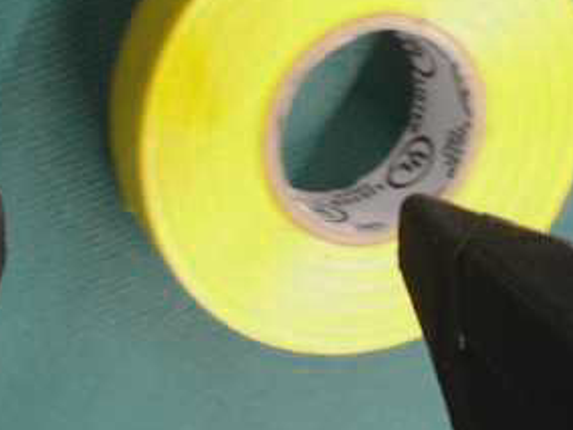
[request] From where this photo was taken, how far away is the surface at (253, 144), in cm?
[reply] 18.8
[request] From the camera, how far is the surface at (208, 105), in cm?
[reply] 18.3
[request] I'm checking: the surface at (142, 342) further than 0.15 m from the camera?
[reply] Yes.
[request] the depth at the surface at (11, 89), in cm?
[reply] 19.1
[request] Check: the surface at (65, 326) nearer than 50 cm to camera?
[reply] Yes.
